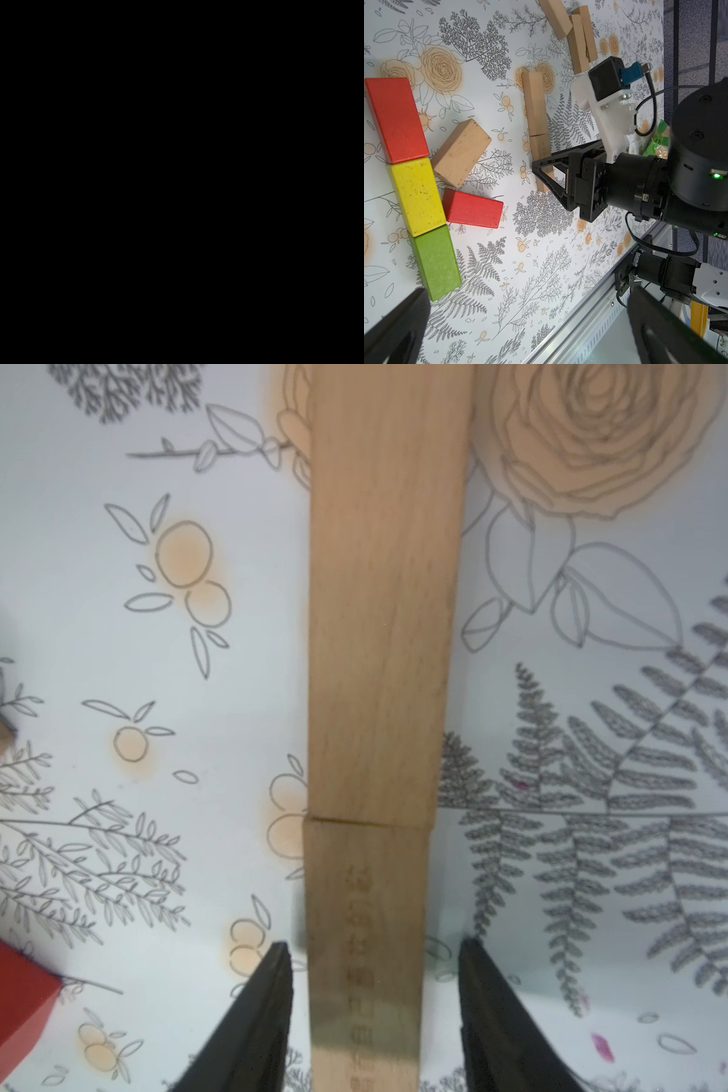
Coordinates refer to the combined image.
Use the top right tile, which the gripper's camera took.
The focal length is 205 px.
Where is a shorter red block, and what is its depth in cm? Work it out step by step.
Location: (472, 209)
Edges: (467, 224), (474, 195)
Apparent span = √((474 − 467)² + (224 − 195)²) = 30 px
True span ≈ 2.8 cm
Distance = focal length × true span / apparent span = 205 × 2.8 / 30 = 19.1 cm
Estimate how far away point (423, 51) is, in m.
0.193
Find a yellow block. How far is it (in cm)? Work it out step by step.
Location: (417, 196)
Edges: (407, 161), (428, 231)
Apparent span = √((428 − 407)² + (231 − 161)²) = 73 px
True span ≈ 5.9 cm
Distance = focal length × true span / apparent span = 205 × 5.9 / 73 = 16.6 cm
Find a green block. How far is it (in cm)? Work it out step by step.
Location: (438, 262)
Edges: (428, 232), (445, 295)
Apparent span = √((445 − 428)² + (295 − 232)²) = 65 px
True span ≈ 6.0 cm
Distance = focal length × true span / apparent span = 205 × 6.0 / 65 = 18.9 cm
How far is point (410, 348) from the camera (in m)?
0.086
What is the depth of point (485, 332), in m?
0.258
